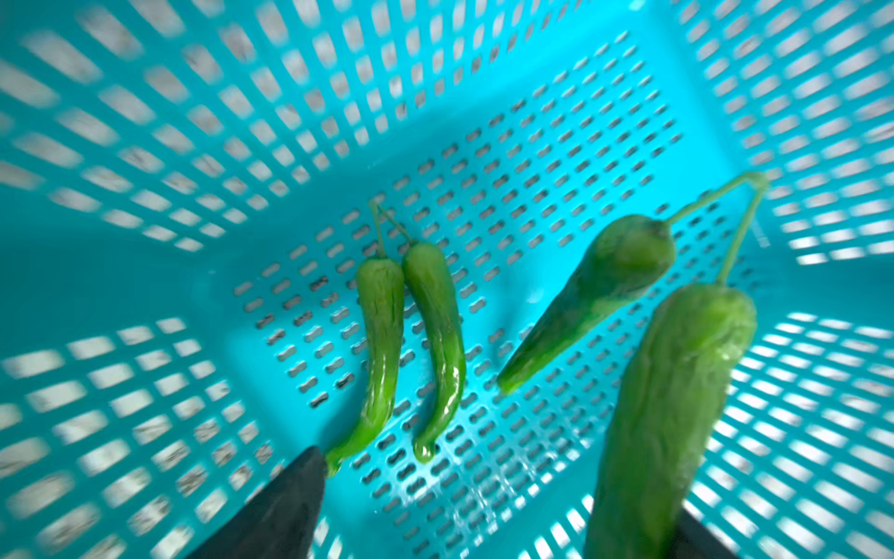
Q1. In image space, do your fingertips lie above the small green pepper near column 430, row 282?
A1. No.

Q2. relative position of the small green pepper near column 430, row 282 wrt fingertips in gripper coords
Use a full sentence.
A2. Using the gripper's own axes, the move from the fingertips to the small green pepper near column 430, row 282 is 1.2 cm to the left, 2.1 cm up and 7.1 cm forward.

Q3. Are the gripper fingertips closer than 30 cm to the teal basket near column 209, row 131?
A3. yes

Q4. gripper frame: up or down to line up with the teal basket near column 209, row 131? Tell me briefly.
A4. Move up.

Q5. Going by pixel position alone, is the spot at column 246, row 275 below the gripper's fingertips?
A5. No.

